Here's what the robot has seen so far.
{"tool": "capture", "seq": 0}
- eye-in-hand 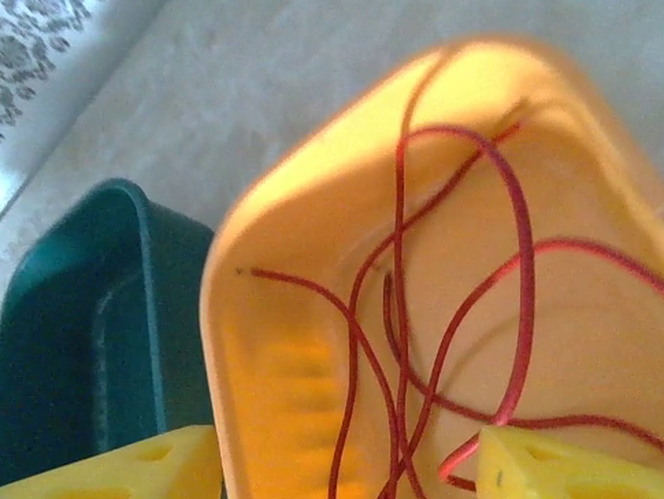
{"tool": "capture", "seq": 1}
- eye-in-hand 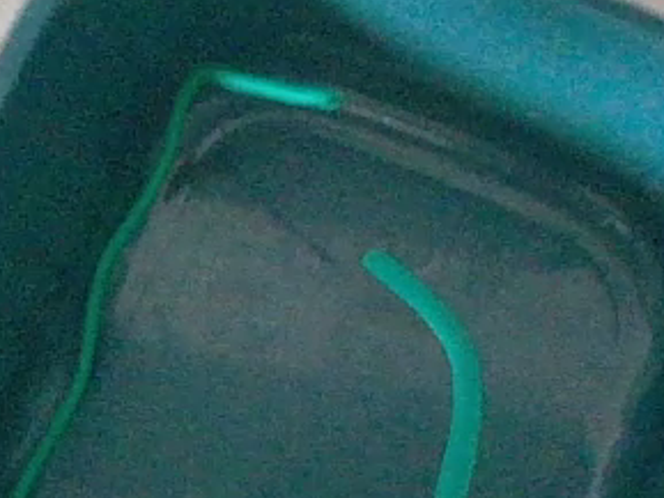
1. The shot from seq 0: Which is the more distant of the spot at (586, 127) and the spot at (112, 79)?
spot at (112, 79)
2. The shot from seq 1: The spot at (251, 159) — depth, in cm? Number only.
23.5
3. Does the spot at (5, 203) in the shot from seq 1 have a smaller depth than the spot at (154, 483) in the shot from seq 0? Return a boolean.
false
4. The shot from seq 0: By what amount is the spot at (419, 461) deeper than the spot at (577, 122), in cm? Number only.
4.8
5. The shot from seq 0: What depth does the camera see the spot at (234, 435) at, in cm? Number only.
19.8
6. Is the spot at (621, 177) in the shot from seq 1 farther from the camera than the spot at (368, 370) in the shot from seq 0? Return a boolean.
false
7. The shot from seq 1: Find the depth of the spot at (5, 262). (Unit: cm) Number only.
19.7
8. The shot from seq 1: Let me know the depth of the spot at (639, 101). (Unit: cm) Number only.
18.2
